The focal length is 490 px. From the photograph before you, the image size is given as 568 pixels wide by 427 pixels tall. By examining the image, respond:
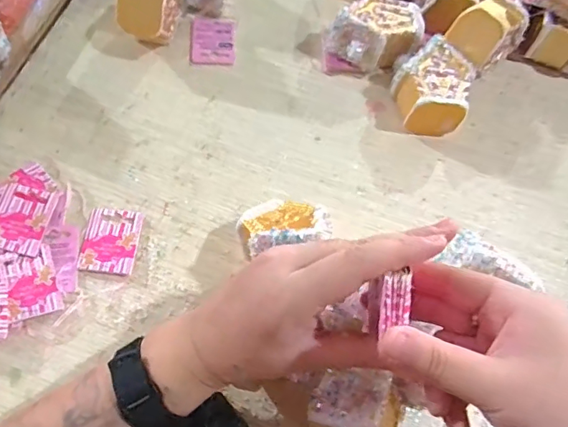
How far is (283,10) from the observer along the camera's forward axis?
1.843 ft

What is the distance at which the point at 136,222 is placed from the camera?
0.41 metres

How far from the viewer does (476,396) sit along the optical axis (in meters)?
0.23

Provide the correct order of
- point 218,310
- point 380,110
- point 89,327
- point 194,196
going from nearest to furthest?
point 218,310 → point 89,327 → point 194,196 → point 380,110

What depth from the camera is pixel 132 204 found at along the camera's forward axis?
424 mm

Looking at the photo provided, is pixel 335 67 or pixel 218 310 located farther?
pixel 335 67

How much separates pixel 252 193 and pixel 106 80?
0.625 feet

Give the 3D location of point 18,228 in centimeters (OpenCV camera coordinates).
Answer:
(-22.1, 1.2, 38.3)

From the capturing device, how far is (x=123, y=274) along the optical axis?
0.39 m

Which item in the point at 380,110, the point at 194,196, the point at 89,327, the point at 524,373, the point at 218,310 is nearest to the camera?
the point at 524,373

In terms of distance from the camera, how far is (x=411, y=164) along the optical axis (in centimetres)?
48.4

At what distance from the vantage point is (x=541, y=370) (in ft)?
0.73

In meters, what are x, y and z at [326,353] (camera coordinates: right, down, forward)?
(0.023, 0.078, 0.271)

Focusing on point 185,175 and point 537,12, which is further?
point 537,12

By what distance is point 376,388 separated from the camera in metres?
0.30

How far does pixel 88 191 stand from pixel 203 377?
224mm

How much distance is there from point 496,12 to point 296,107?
8.09 inches

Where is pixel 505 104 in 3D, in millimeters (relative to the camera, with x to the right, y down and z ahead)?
(220, -108, 534)

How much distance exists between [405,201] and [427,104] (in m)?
0.09

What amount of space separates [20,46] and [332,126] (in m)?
0.32

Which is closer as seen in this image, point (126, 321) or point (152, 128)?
point (126, 321)

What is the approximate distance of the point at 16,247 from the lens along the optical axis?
14.81 inches

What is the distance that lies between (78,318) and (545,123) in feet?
1.57
